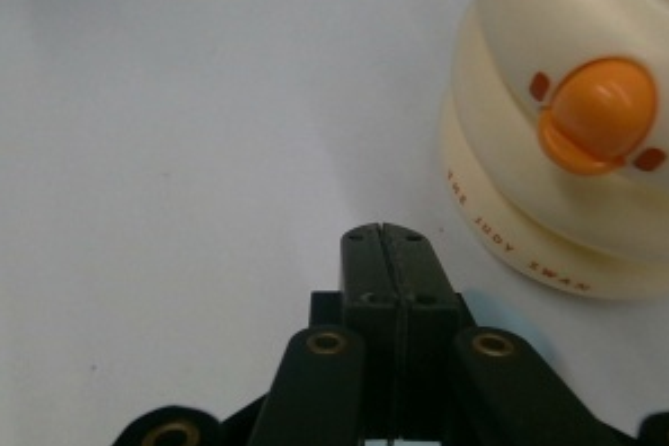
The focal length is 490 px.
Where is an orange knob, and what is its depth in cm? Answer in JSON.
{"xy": [598, 118], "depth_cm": 8.1}
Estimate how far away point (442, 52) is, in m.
0.20
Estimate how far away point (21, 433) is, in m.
0.15
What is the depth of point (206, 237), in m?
0.17
